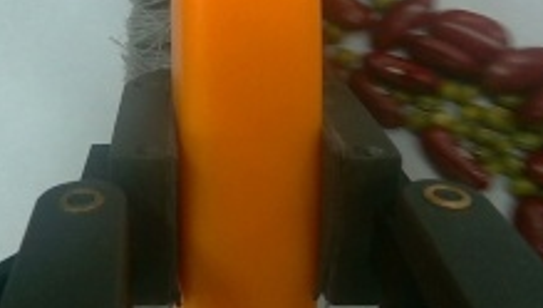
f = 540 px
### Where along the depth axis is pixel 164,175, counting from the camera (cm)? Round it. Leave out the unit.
6

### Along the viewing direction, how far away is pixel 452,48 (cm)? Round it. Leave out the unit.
12

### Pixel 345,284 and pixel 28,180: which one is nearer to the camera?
pixel 345,284

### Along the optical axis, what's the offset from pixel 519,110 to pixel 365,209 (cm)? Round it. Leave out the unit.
-5

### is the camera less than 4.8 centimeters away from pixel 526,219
no

